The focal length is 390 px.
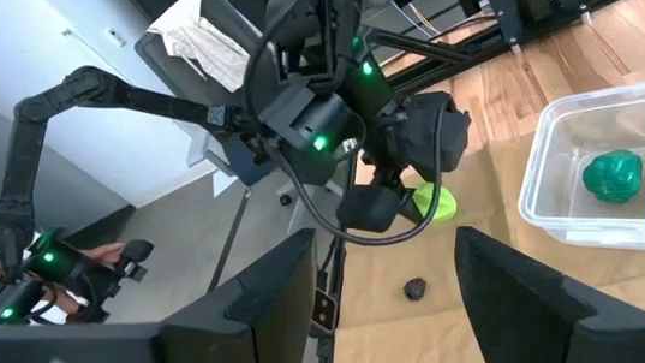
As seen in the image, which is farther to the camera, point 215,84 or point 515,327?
point 215,84

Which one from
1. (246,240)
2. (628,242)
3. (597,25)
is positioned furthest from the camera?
(246,240)

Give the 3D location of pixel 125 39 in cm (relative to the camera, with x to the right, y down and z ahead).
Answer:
(-137.5, -100.1, 282.5)

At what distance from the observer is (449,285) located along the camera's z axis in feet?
1.397

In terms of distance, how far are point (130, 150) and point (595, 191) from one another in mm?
3633

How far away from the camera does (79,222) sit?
166.69 inches

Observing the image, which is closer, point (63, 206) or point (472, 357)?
point (472, 357)

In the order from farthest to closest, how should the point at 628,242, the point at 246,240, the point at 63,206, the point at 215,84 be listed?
1. the point at 63,206
2. the point at 246,240
3. the point at 215,84
4. the point at 628,242

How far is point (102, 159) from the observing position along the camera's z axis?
3.542 metres

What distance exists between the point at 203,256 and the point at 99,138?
1545mm

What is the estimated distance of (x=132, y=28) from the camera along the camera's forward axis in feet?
9.427

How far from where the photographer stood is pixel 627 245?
0.335 meters

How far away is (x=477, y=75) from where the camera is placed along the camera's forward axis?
647 mm

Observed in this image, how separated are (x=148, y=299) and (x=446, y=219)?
2693mm

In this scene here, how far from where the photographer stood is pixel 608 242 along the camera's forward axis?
33.9 centimetres

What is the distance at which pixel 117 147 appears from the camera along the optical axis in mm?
3424

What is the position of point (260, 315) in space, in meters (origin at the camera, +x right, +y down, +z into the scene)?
(-0.010, 0.021, 0.062)

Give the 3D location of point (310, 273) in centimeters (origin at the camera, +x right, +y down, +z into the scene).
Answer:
(-0.3, 2.2, 9.5)

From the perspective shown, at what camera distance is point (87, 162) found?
3.578 meters

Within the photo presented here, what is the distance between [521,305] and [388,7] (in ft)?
3.465

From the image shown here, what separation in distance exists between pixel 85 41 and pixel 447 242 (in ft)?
9.682

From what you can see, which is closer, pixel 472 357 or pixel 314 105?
pixel 314 105

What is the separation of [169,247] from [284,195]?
1.171 m
